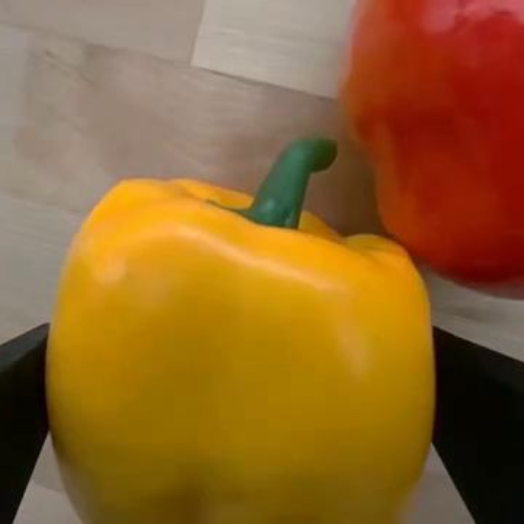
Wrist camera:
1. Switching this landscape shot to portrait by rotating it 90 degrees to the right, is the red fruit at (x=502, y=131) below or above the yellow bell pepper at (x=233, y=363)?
Below
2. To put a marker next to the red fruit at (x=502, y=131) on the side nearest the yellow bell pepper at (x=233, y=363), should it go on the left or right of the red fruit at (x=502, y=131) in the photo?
Left
